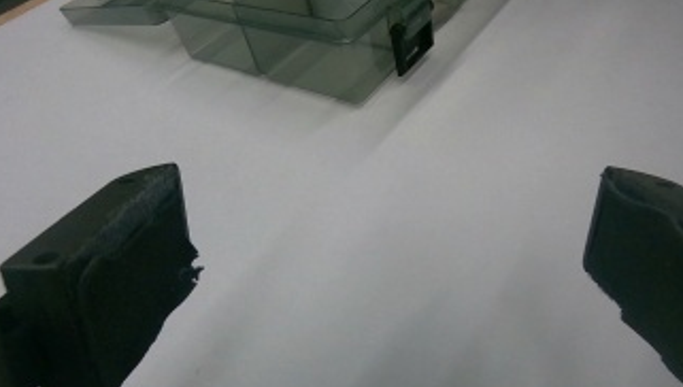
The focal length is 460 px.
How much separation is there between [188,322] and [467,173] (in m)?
0.111

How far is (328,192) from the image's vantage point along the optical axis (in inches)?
7.06

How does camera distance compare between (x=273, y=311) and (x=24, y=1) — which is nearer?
(x=273, y=311)

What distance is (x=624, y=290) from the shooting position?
82mm

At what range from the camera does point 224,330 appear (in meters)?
0.146

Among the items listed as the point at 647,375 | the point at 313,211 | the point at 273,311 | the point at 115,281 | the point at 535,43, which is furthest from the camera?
the point at 535,43

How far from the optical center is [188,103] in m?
0.245

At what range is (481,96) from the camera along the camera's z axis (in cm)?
20.2

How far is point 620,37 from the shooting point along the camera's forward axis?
0.212 m

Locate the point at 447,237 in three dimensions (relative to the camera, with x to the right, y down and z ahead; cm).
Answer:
(3.6, 1.5, 15.4)

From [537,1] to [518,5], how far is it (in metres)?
0.010

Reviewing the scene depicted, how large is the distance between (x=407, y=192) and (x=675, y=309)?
106 millimetres

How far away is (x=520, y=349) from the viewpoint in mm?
123

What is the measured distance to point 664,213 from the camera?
71 millimetres

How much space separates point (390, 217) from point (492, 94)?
0.261 ft

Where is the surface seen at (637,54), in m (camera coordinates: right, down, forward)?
(0.131, -0.062, 0.201)

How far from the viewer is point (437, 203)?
0.542 ft

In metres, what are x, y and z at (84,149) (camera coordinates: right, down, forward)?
(-0.128, -0.022, 0.234)

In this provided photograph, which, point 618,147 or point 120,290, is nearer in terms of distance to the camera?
point 120,290

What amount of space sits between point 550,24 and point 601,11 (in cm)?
2.7

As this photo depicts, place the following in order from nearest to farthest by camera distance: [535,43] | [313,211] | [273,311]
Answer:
[273,311], [313,211], [535,43]

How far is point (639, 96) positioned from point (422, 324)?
5.23 inches

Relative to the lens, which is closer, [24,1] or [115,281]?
[115,281]
